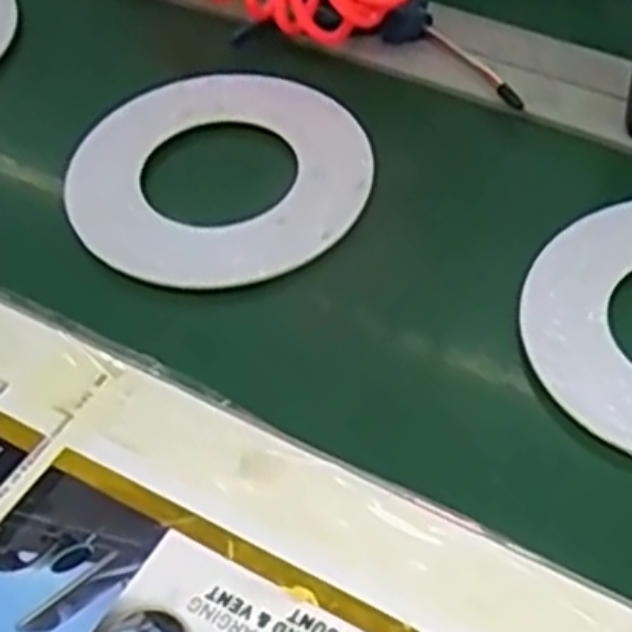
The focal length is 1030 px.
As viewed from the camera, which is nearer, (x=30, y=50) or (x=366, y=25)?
(x=366, y=25)

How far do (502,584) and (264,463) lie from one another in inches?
5.50

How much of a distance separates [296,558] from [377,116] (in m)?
0.36

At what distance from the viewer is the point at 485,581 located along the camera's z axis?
1.556 feet

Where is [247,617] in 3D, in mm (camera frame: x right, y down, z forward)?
(-33, 143, 478)

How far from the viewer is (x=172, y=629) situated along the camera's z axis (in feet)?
1.57

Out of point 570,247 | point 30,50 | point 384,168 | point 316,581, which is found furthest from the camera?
point 30,50

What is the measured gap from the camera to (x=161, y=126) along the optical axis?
27.97 inches

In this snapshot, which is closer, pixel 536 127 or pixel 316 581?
pixel 316 581

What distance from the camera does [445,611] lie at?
0.47 meters

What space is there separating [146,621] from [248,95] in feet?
1.26

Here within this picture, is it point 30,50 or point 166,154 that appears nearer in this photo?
point 166,154

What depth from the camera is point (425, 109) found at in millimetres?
708

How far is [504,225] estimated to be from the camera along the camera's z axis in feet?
2.34

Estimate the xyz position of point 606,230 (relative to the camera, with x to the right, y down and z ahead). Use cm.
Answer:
(17.3, -5.1, 62.0)

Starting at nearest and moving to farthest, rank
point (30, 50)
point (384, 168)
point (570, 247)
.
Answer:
point (570, 247) < point (384, 168) < point (30, 50)

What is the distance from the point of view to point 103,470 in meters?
0.55

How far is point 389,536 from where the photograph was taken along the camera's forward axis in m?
0.49

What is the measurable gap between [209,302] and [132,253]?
56 mm

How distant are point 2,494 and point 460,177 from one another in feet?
1.18

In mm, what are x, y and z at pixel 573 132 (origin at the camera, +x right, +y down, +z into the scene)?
(173, -122, 704)

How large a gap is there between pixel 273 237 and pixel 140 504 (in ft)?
0.62

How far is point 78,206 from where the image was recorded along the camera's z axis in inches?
26.04
